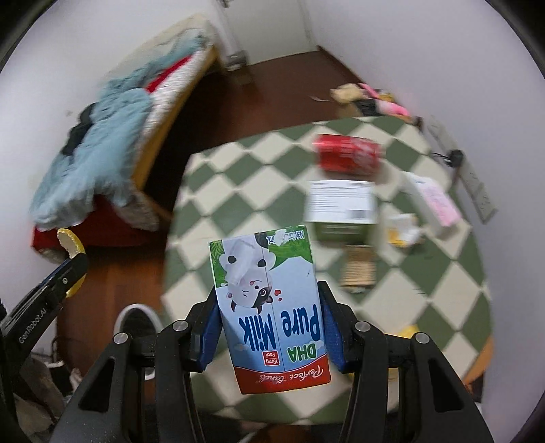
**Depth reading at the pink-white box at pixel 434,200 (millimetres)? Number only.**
245

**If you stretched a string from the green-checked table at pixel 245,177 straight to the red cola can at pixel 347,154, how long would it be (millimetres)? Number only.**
205

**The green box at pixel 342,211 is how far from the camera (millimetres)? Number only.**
255

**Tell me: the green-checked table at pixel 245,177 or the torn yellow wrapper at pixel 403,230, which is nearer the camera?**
torn yellow wrapper

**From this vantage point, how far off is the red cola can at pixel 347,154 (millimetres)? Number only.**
298

